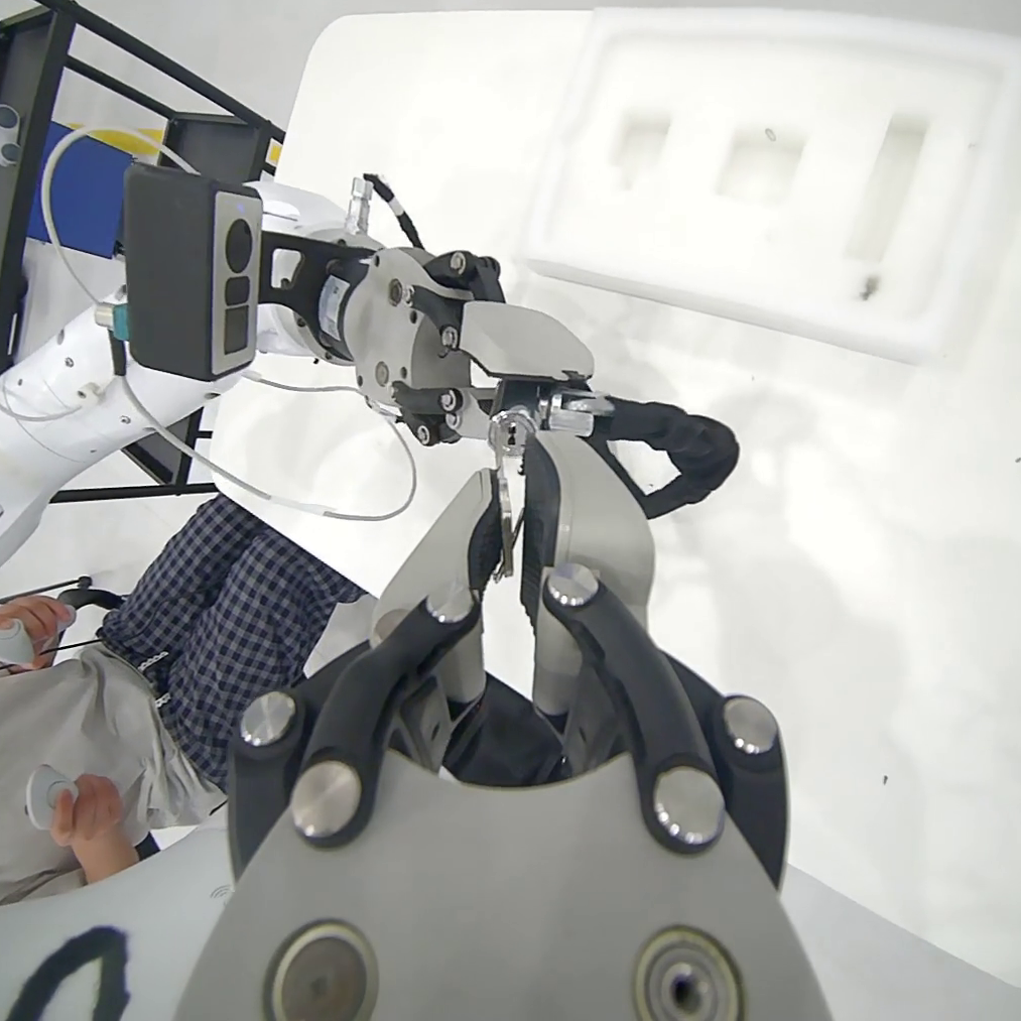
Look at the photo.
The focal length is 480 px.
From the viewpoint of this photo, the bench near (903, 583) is 33 cm away.
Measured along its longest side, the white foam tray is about 31 cm.
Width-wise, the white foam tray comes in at 21 cm.
